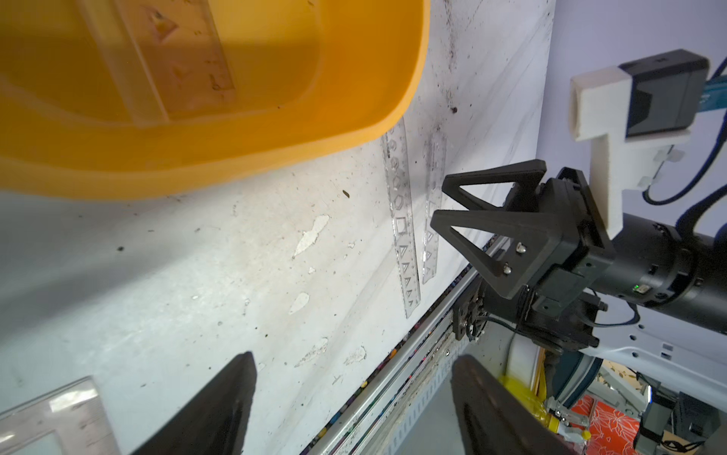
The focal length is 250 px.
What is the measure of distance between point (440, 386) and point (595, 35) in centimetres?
64.2

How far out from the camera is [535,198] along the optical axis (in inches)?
8.65

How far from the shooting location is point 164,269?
0.398ft

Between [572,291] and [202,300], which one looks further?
[572,291]

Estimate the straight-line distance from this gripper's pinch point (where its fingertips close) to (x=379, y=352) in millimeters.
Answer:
190

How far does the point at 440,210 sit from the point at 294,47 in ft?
0.473

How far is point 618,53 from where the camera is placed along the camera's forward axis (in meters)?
0.455

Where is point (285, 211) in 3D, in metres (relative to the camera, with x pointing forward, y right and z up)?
(0.160, -0.045, 0.008)

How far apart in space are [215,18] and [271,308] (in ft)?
0.483

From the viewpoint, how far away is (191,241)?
12.7cm

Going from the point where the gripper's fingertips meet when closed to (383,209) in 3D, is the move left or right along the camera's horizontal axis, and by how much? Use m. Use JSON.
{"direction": "right", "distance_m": 0.023}

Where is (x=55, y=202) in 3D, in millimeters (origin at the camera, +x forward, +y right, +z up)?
(94, -112, 8)

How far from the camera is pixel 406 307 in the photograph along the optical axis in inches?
11.39

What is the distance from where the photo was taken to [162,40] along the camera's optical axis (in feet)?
0.336

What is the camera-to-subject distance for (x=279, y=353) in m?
0.178

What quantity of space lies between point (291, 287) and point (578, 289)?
0.190 meters

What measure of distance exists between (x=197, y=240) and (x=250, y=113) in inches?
2.58

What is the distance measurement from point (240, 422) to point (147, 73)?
129 millimetres

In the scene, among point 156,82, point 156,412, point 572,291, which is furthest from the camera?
point 572,291

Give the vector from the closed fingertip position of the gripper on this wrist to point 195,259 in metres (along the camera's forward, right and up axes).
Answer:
(0.035, -0.083, 0.034)

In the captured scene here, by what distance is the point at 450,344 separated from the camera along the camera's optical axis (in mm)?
405

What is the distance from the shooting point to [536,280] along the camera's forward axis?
0.178m

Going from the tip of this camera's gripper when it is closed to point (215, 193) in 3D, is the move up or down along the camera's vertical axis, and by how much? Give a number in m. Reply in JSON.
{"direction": "up", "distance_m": 0.065}

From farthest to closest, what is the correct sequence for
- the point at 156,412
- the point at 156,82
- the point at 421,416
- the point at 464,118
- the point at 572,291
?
the point at 421,416, the point at 464,118, the point at 572,291, the point at 156,412, the point at 156,82

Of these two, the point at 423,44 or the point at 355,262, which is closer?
the point at 423,44

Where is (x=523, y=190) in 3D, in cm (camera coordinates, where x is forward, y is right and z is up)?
(22.1, 14.4, 2.7)

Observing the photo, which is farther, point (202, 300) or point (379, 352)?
point (379, 352)
